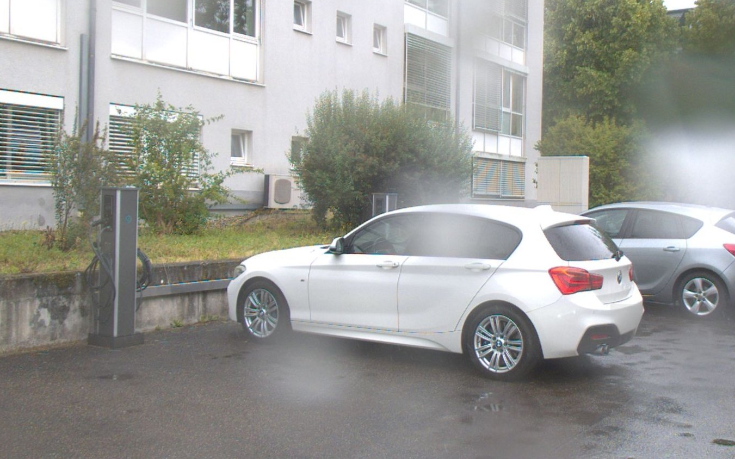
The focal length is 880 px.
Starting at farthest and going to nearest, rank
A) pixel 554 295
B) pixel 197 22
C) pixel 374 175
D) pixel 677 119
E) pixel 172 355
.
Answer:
1. pixel 677 119
2. pixel 197 22
3. pixel 374 175
4. pixel 172 355
5. pixel 554 295

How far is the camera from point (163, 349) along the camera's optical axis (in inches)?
342

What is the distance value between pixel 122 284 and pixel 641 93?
35.9 meters

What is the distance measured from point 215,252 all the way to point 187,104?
6.67 m

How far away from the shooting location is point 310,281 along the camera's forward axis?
862 cm

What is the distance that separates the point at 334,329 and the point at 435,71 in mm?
19652

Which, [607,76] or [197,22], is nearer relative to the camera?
[197,22]

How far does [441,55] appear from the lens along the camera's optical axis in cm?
2620

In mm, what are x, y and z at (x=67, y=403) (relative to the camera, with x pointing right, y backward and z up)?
(-2163, -6559, -1196)

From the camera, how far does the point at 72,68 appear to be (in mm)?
15241

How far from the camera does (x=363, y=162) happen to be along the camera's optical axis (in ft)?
49.8

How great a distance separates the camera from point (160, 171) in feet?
46.7

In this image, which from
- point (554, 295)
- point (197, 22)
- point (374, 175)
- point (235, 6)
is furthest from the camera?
point (197, 22)

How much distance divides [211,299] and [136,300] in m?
1.59

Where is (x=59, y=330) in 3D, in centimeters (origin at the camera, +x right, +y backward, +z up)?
(-292, -861, -91)

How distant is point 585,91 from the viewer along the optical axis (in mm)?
38984

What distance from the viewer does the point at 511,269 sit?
24.5ft

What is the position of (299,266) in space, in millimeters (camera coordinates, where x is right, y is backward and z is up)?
(-667, -8745, -345)

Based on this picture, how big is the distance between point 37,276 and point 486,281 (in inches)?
163

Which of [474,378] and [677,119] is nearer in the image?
[474,378]

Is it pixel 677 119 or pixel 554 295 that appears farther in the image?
pixel 677 119

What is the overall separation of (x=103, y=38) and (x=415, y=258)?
992cm

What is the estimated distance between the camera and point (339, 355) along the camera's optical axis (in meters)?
8.49
